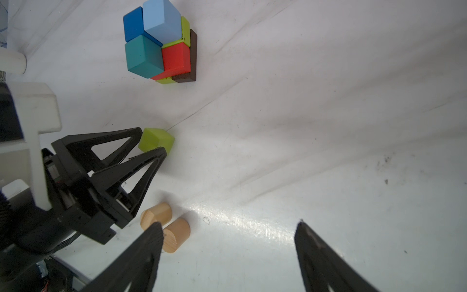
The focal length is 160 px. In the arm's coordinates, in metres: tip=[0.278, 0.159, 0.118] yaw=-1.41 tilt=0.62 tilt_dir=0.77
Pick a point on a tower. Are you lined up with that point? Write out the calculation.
Tower: at (161, 42)
Spot straight below the gripper: (260, 186)
Error right in the picture ≈ -0.114 m
Error up in the picture ≈ 0.165 m
Picture right, in the arm's axes = (cos(yaw), sin(yaw)) = (cos(-1.41), sin(-1.41)) = (0.160, -0.987)
Picture up, in the arm's axes = (-sin(yaw), cos(yaw)) = (0.987, 0.160)
Move = error right × picture right + error up × picture up = -0.114 × (0.160, -0.987) + 0.165 × (0.987, 0.160) = (0.145, 0.139) m
Target = tip + move = (0.278, 0.159) + (0.145, 0.139) = (0.423, 0.298) m
Distance to move = √(0.145² + 0.139²) = 0.201 m
Lined up (within 0.02 m)? 0.201 ≥ 0.02, so no
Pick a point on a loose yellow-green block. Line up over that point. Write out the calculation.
Loose yellow-green block: at (157, 140)
Spot straight below the gripper: (260, 186)
Error right in the picture ≈ -0.129 m
Error up in the picture ≈ 0.052 m
Picture right, in the arm's axes = (cos(yaw), sin(yaw)) = (cos(-1.41), sin(-1.41)) = (0.160, -0.987)
Picture up, in the arm's axes = (-sin(yaw), cos(yaw)) = (0.987, 0.160)
Move = error right × picture right + error up × picture up = -0.129 × (0.160, -0.987) + 0.052 × (0.987, 0.160) = (0.031, 0.136) m
Target = tip + move = (0.278, 0.159) + (0.031, 0.136) = (0.309, 0.295) m
Distance to move = √(0.031² + 0.136²) = 0.139 m
Lined up to begin with (within 0.02 m)? 0.139 ≥ 0.02, so no
